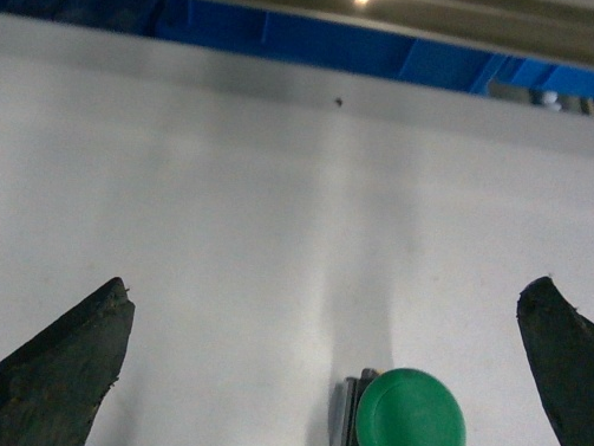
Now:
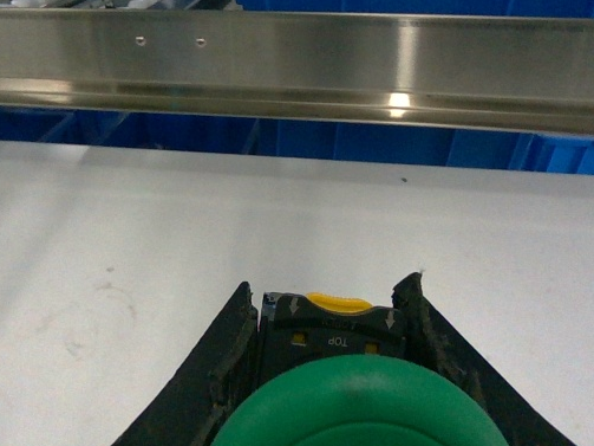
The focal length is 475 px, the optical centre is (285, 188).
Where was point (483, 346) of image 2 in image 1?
hidden
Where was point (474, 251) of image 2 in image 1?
[424, 240]
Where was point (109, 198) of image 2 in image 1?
out of view
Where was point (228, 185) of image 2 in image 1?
[57, 83]
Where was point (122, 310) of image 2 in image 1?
out of view
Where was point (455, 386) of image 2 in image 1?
on the gripper
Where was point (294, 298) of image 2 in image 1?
on the gripper
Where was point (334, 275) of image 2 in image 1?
[201, 268]
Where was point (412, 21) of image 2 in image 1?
out of view
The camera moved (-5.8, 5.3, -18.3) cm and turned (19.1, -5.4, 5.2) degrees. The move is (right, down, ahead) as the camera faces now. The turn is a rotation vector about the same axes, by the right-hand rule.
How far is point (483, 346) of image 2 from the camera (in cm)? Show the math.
In image 1: hidden, so can't triangulate
Depth ~ 36.2 cm
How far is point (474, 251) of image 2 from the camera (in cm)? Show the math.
In image 1: (424, 240)
Lens distortion: small
Corrected for the turn = (424, 240) rotated by (-19.1, 5.4, -5.2) degrees = (503, 401)
Disparity in y = 401 - 251 = 150 px
Pixels from centre = 401 - 188 = 213 px
Depth = (focal length * move down - pixels from centre * move ahead) / disparity = (475 * 5.3 - 213 * (-18.3)) / 150 = (2517.5 - (-3897.9)) / 150 = 6415.4 / 150 = 42.8 cm
